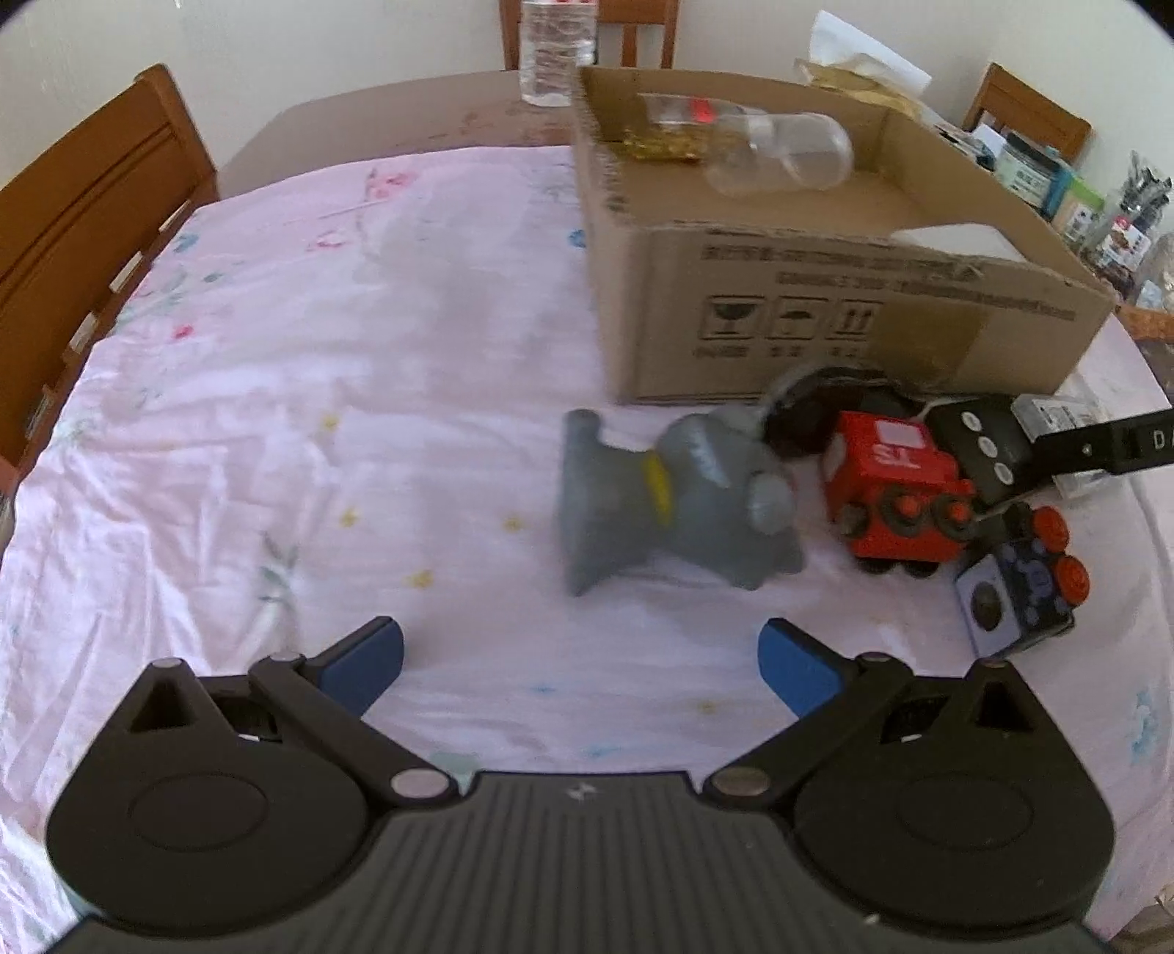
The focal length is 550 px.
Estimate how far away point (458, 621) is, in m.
0.15
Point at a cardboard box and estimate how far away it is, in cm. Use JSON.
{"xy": [715, 293], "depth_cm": 15.6}
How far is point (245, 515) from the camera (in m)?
0.17
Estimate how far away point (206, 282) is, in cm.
24.6
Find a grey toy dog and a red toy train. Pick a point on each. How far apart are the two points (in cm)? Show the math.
Grey toy dog: at (711, 494), depth ≈ 13.9 cm
Red toy train: at (899, 501), depth ≈ 14.6 cm
Offset in the image plane ≈ 6.3 cm
Depth offset = 14.6 − 13.9 = 0.7 cm
Straight-line distance = √(offset in the image plane² + depth offset²) = √(6.3² + 0.7²) = 6.3 cm
